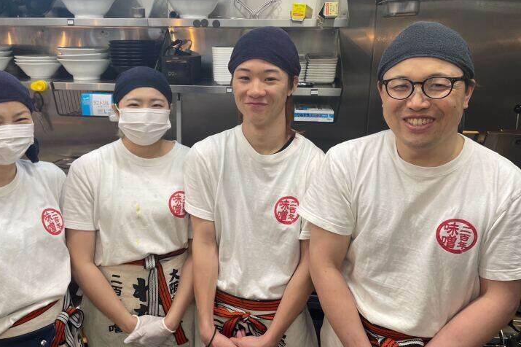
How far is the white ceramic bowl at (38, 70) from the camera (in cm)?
237.1
